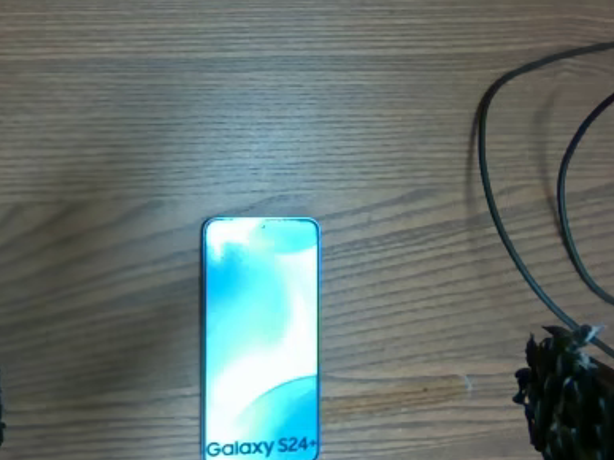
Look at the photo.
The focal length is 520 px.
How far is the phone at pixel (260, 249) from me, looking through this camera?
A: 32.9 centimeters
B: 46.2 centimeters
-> A
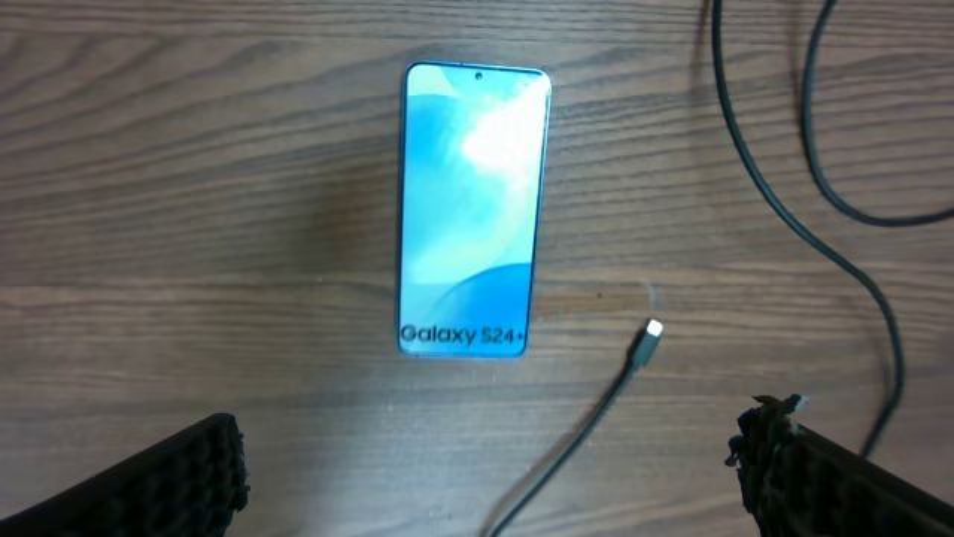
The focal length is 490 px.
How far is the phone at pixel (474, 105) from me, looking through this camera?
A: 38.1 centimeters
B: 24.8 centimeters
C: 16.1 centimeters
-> B
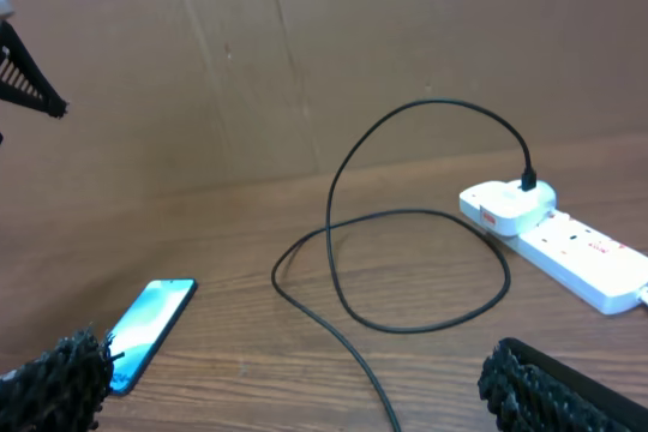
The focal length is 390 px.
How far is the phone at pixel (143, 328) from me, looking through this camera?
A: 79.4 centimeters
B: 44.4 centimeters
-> B
